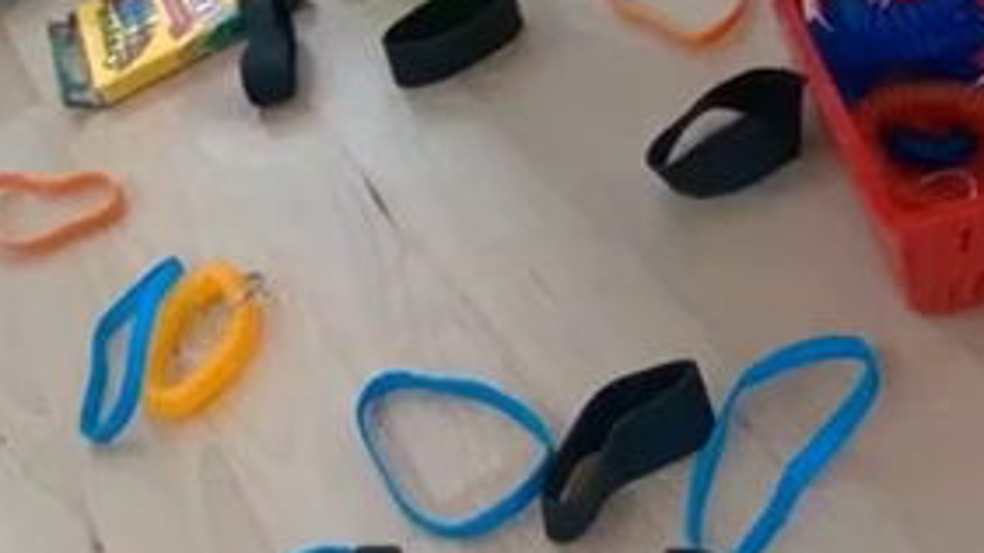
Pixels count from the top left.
In standard image pixel coordinates, would the check x(the blue coil at (891,19)) > x(the yellow coil at (211,337)) pass? Yes
After a horizontal flip of the picture, would the black clip sit further to the right or left than the blue coil at (891,19)? Right
Would light from a torch held at the black clip have to travel right or left across the picture to reach the yellow coil at (211,337)? Left
